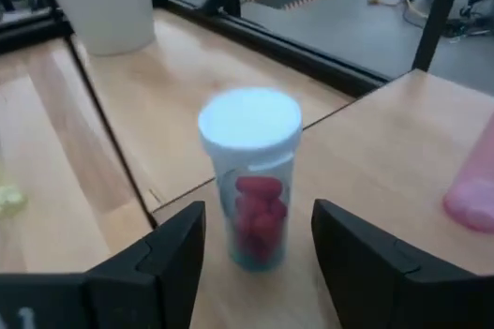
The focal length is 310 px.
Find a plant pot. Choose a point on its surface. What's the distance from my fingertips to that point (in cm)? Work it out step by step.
Where the fingertips would meet: pixel (262, 214), depth ≈ 10.9 cm
Plant pot: pixel (106, 19), depth ≈ 35.4 cm
Ahead = object depth − fingertip depth = 35.4 − 10.9 = 24.5 cm
Right of the fingertips ≈ -15.9 cm
Down from the fingertips ≈ -18.7 cm
Distance = √(ahead² + right² + down²) = √(24.5² + (-15.9)² + (-18.7)²) = 34.7 cm
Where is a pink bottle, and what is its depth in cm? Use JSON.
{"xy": [490, 170], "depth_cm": 10.3}
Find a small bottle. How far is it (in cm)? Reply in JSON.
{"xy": [249, 179], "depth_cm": 7.7}
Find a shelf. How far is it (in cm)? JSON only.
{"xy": [397, 179], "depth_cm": 13.5}
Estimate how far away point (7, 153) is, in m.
0.254
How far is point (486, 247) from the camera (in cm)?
10.9
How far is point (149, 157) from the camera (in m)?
0.233
